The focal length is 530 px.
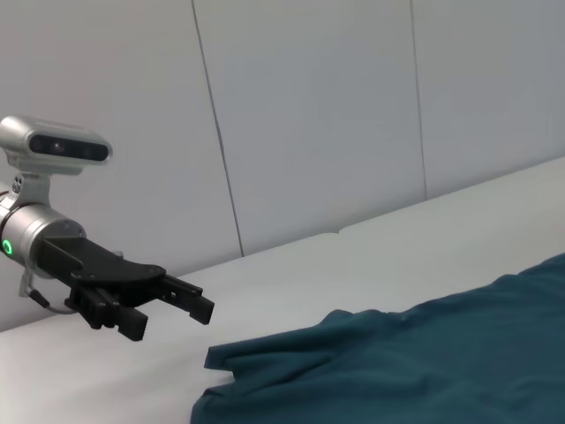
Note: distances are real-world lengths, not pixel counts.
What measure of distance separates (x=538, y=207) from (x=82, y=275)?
739mm

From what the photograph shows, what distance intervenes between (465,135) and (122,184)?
64.0cm

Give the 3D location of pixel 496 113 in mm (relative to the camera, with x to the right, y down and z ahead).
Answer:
(404, -193, 1046)

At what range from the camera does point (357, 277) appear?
745 millimetres

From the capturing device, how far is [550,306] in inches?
23.15

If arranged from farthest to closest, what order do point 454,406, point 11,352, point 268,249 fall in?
point 268,249 → point 11,352 → point 454,406

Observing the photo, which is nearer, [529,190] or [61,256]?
[61,256]

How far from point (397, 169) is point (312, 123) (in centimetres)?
20.0

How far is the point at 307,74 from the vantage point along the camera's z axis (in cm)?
85.8

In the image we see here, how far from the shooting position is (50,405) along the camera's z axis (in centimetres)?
56.4

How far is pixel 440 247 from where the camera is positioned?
2.632 ft

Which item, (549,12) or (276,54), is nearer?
(276,54)

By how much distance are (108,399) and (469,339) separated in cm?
37.8

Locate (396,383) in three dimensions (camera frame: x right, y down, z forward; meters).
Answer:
(0.100, 0.158, 0.497)

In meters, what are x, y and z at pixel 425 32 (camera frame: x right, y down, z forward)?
(0.236, -0.312, 0.930)

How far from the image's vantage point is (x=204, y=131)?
2.657 ft

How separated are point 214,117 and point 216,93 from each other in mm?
37

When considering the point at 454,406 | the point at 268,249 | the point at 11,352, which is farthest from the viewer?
the point at 268,249

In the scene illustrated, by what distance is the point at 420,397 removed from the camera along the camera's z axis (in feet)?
1.567

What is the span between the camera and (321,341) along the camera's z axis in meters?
0.567

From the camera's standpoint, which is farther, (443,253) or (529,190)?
(529,190)

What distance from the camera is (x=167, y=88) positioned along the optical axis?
771mm

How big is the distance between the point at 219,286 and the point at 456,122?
549 millimetres
